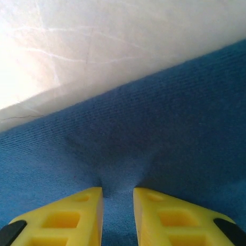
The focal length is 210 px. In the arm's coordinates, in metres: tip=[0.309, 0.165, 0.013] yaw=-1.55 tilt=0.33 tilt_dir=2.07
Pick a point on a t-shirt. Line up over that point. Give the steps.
T-shirt: at (203, 123)
Where the gripper would land: (118, 197)
Gap right in the image ~ 0.026 m
Gap up in the image ~ 0.045 m
Image right, in the arm's axes = (cos(yaw), sin(yaw)) = (cos(-1.55), sin(-1.55)) = (0.021, -1.000)
Image up, in the arm's axes = (-sin(yaw), cos(yaw)) = (1.000, 0.021)
Move = gap right * image right + gap up * image up = 0.026 * (0.021, -1.000) + 0.045 * (1.000, 0.021) = (0.046, -0.025) m
Goal = tip + move = (0.309, 0.165) + (0.046, -0.025) = (0.355, 0.140) m
Distance to move = sqrt(0.046**2 + (-0.025)**2) = 0.052 m
Already lined up (within 0.02 m)? 0.052 >= 0.02, so no
